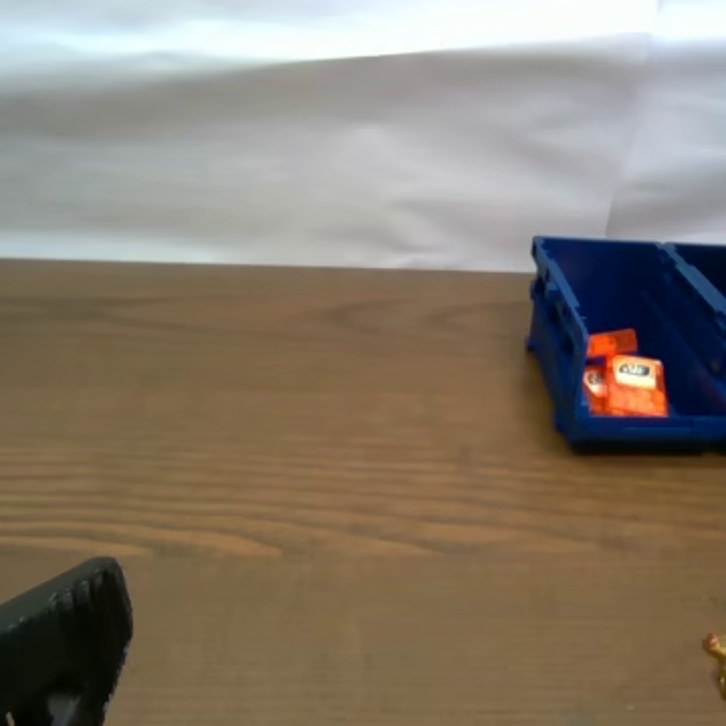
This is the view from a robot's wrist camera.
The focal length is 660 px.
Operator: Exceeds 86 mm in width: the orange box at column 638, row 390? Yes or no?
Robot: No.
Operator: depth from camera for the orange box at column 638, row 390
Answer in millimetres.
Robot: Close to 406 mm.
